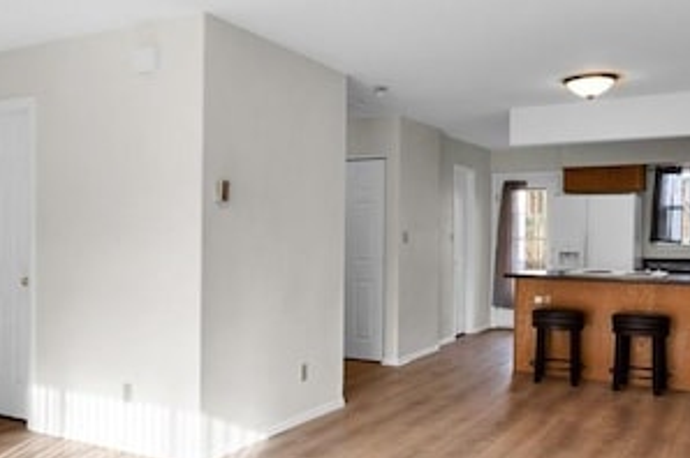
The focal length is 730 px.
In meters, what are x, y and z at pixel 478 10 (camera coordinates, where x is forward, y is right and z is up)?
(3.94, 0.70, 1.16)

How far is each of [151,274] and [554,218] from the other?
645 centimetres

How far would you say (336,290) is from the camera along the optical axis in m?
5.40

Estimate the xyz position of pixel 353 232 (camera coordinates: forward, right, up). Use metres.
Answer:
(7.37, 0.07, -0.03)

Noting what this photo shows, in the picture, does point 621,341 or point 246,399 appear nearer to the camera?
point 246,399

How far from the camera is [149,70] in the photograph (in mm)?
4128

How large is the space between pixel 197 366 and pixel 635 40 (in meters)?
3.27

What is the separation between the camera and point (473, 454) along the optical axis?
14.2ft

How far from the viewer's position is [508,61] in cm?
508

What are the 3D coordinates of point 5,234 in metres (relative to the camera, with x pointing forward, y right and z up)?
(4.86, -2.31, -0.04)

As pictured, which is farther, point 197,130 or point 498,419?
point 498,419

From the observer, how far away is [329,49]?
15.6 ft

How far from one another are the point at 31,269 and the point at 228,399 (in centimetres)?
158

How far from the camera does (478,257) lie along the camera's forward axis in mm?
9372

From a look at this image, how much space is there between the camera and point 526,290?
22.8 ft

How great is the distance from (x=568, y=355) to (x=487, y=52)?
311cm

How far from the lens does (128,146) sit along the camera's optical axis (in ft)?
14.0

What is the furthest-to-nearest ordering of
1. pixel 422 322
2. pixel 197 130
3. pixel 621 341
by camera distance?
pixel 422 322 → pixel 621 341 → pixel 197 130

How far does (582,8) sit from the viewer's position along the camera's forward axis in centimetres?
392

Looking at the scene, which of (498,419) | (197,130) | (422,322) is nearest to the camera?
(197,130)

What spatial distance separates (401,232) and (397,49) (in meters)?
2.72

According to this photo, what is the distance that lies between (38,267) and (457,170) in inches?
213

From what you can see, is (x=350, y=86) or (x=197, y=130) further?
(x=350, y=86)
